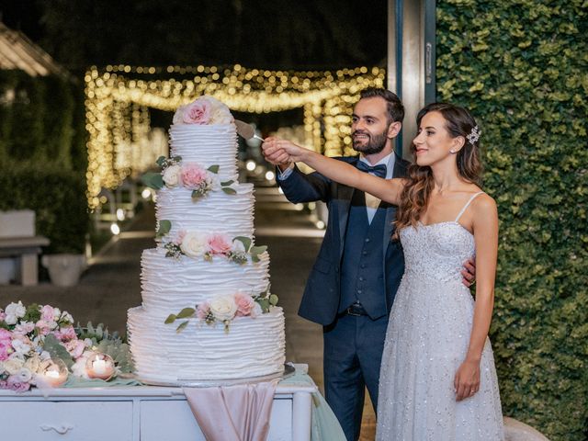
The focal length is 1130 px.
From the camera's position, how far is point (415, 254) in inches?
195

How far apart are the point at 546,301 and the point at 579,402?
70 cm

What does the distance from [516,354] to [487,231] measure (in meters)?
2.48

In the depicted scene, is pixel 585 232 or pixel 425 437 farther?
pixel 585 232

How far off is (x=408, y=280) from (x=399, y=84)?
2.15 m

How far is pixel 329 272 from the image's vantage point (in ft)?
17.9

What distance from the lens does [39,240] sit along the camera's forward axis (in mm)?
15133

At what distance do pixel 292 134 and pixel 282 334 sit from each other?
58.1 metres

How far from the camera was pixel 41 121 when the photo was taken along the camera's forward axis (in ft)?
63.8

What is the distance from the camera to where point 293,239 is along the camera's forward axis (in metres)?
22.4

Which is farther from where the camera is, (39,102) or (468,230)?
(39,102)

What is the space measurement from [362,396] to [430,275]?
3.25 feet

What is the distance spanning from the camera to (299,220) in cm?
2794

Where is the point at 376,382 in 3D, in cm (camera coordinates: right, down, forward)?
(40, 78, 546)

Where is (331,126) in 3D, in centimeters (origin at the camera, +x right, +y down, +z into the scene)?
(82, -207, 2495)

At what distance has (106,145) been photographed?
2406 cm

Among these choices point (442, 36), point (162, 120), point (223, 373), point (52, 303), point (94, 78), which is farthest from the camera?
point (162, 120)

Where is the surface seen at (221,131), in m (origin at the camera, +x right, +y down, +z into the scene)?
(-0.30, -0.37, 4.70)

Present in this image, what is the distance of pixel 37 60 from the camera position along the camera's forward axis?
70.6ft

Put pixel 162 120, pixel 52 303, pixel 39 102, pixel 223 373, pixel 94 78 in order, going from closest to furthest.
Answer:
pixel 223 373, pixel 52 303, pixel 39 102, pixel 94 78, pixel 162 120

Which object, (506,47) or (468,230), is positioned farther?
(506,47)

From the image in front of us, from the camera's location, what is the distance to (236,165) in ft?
16.1

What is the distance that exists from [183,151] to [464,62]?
2.58 metres
